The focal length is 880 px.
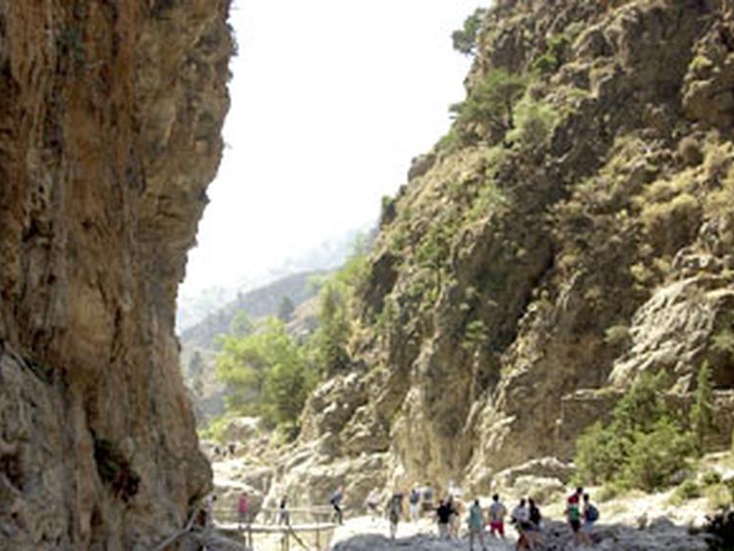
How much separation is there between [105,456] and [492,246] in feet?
98.5

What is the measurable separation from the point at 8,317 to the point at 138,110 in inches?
339

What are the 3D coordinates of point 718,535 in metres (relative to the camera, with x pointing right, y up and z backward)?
(7.00, -5.19, -17.76)

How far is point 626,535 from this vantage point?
2106 cm

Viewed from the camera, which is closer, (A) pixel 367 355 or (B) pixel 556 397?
(B) pixel 556 397

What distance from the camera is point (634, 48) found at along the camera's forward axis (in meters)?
43.3

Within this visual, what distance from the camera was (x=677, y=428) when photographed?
28.5 m

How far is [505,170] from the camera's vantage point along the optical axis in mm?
44218

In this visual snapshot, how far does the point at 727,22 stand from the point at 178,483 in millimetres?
33709

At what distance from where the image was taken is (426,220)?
52505 mm

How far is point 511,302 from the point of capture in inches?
1597

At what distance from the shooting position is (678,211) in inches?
1426

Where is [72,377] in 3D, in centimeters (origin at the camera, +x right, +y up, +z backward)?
(-441, -153, -1315)

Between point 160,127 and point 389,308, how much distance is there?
30606 mm

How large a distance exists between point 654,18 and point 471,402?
20.8 meters

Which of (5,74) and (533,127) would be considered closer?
(5,74)

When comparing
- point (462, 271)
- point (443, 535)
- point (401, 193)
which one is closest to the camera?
point (443, 535)

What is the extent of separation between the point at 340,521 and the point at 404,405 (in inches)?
635

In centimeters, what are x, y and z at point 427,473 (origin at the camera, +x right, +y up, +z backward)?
(280, -924, -4127)

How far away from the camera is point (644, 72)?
4248 cm

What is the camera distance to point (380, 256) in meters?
56.5

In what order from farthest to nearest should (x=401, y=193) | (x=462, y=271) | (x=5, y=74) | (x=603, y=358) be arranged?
(x=401, y=193) → (x=462, y=271) → (x=603, y=358) → (x=5, y=74)
